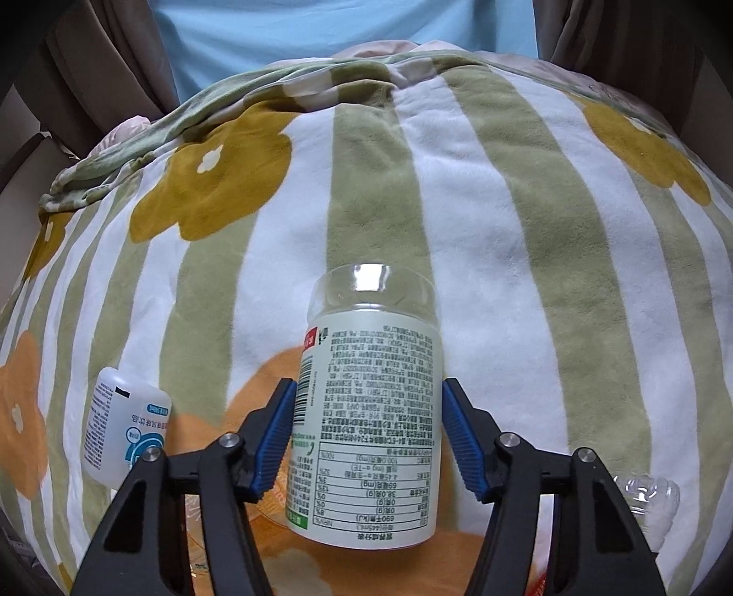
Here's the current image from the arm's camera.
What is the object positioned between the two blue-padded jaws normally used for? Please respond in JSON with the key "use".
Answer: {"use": "holding a drink"}
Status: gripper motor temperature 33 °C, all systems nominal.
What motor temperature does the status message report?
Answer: The reported gripper motor temperature is 33 °C.
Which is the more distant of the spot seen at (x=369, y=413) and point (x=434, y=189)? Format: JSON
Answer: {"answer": "point (x=434, y=189)"}
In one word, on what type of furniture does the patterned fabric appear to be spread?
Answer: Bed
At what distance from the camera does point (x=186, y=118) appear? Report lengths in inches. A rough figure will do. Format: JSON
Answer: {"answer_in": 12}
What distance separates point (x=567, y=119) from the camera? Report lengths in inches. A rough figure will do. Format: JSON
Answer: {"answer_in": 7}
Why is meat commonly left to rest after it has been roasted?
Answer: To help it retain its juices
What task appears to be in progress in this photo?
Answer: Grasping a bottle with a gripper
